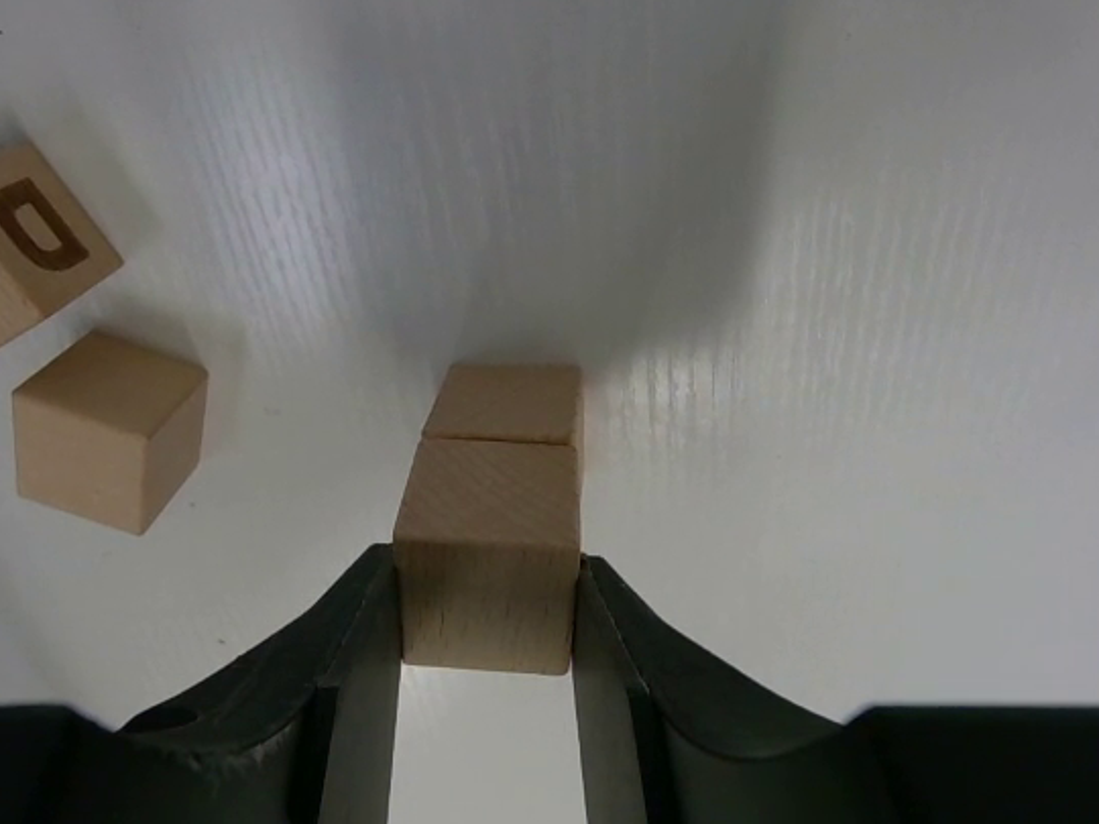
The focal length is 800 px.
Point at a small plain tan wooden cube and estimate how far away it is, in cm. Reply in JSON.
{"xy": [485, 562], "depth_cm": 12.9}
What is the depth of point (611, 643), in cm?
9.8
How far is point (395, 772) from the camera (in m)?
0.264
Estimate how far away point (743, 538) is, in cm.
19.0
